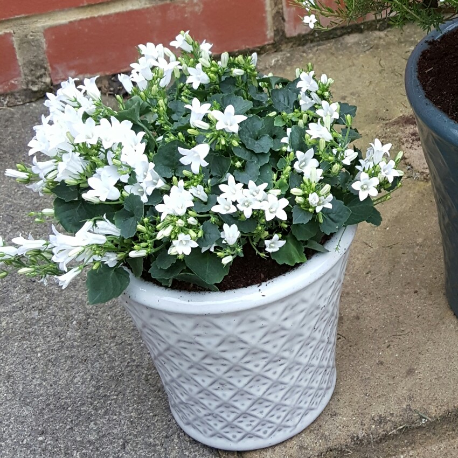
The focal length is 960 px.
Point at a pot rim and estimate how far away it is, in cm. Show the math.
Pixel: (241, 294)
Edges: (125, 299), (348, 249)
Span in the image = sqrt((348 - 125)^2 + (299 - 249)^2) = 229 px
Physical span: about 19.8 cm
Depth = focal length * physical span / span in the image = 960 * 19.8 / 229 = 83.0 cm
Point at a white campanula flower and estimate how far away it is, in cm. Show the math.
Pixel: (175, 201)
Edges: (160, 215), (188, 191)
Span in the image = sqrt((188 - 160)^2 + (215 - 191)^2) = 37 px
Physical span: about 3.0 cm
Depth = focal length * physical span / span in the image = 960 * 3.0 / 37 = 77.8 cm
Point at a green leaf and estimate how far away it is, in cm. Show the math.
Pixel: (78, 213)
Edges: (55, 215), (115, 207)
Span in the image = sqrt((115 - 55)^2 + (215 - 207)^2) = 61 px
Physical span: about 5.4 cm
Depth = focal length * physical span / span in the image = 960 * 5.4 / 61 = 85.0 cm
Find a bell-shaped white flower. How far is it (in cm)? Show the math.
Pixel: (228, 119)
Edges: (211, 113), (241, 122)
Span in the image = sqrt((241 - 211)^2 + (122 - 113)^2) = 31 px
Physical span: about 2.6 cm
Depth = focal length * physical span / span in the image = 960 * 2.6 / 31 = 80.5 cm
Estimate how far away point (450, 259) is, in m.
1.055
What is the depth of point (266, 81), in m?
0.914
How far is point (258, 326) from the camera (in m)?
0.848
